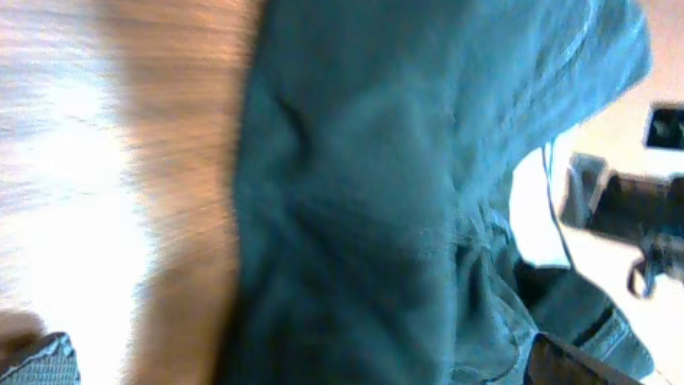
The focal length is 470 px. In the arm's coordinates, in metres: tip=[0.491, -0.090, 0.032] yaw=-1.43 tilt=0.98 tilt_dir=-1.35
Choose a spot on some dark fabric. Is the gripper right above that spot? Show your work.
Dark fabric: at (453, 39)
Where the gripper would land: (151, 282)
Gap right in the picture ≈ 0.080 m
Gap up in the picture ≈ 0.056 m
Picture right, in the arm's axes = (cos(yaw), sin(yaw)) = (cos(-1.43), sin(-1.43)) = (0.140, -0.990)
Picture up, in the arm's axes = (-sin(yaw), cos(yaw)) = (0.990, 0.140)
Move = gap right × picture right + gap up × picture up = 0.080 × (0.140, -0.990) + 0.056 × (0.990, 0.140) = (0.067, -0.071) m
New position = tip + move = (0.491, -0.090) + (0.067, -0.071) = (0.558, -0.161) m
Distance to move = √(0.067² + (-0.071)²) = 0.098 m
Lined up (within 0.02 m)? 0.098 ≥ 0.02, so no
